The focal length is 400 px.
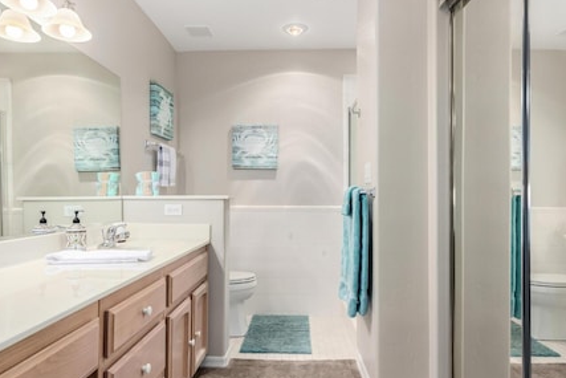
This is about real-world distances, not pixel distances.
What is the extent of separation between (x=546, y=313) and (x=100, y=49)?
2.45m

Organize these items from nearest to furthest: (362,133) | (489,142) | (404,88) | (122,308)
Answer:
(122,308)
(489,142)
(404,88)
(362,133)

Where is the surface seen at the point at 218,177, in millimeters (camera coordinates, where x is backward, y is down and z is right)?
(-3674, -110, -598)

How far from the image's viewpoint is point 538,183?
3.95ft

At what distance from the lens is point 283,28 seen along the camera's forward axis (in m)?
3.21

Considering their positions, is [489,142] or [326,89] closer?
[489,142]

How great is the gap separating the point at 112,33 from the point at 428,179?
2046 mm

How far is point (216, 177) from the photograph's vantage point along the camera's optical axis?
12.1 ft

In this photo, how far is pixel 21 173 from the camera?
1.67 meters

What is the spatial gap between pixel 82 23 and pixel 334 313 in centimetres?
284

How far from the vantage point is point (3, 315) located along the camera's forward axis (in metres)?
0.92

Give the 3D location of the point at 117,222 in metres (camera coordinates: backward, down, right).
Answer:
(-2.41, 0.20, -1.00)

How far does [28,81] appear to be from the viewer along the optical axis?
170 centimetres

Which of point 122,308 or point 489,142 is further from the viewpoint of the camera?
point 489,142

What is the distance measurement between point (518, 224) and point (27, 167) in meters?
1.93

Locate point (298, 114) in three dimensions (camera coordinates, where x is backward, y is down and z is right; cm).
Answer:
(-363, -68, 15)

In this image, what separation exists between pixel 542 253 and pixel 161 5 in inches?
109

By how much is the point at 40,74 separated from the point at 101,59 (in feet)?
1.95

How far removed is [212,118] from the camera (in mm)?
3687

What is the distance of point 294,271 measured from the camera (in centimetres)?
352

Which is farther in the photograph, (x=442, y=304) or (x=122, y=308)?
(x=442, y=304)

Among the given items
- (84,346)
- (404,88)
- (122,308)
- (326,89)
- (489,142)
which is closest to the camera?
(84,346)

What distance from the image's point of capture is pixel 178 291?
1.85 m
